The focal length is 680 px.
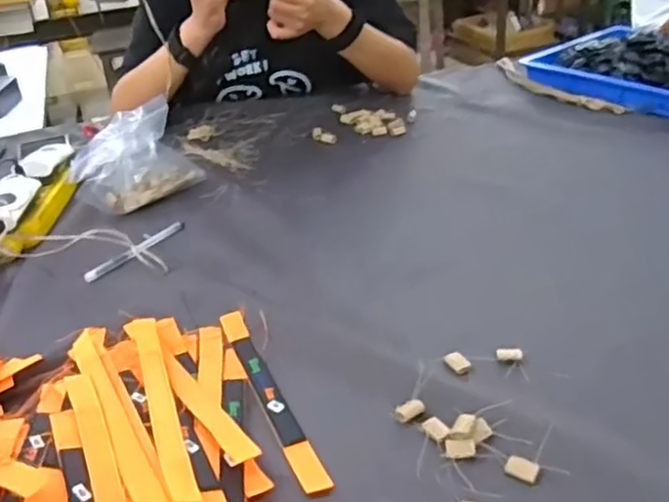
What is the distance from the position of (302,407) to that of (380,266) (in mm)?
212

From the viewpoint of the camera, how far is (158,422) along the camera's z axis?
18.88 inches

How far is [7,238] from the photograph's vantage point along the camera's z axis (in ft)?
2.376

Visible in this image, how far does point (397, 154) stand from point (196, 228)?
0.971 ft

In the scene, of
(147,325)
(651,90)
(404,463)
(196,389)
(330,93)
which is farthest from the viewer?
(330,93)

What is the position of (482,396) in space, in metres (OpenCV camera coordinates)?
(0.111, 0.109, 0.523)

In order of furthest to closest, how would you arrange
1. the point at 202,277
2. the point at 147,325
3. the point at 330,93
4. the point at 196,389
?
the point at 330,93
the point at 202,277
the point at 147,325
the point at 196,389

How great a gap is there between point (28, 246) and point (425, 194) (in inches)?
18.52

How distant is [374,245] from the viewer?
0.734 meters

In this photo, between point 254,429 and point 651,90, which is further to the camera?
point 651,90

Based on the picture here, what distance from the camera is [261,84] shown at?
110.5 centimetres

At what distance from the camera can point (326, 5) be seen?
0.908 meters

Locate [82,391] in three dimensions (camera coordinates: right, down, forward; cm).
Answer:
(-19.6, 10.9, 51.1)

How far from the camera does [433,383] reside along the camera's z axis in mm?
533

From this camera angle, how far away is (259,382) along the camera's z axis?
0.553m

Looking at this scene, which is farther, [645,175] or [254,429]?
[645,175]

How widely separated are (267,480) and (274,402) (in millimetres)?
78

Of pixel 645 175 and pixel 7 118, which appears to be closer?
pixel 645 175

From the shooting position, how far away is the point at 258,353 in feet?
1.916

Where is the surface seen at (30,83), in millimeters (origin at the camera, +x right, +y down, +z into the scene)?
(-621, -343, 1333)

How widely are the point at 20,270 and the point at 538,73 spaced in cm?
80.5

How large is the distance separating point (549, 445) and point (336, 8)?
65.9cm

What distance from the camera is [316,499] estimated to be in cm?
45.4
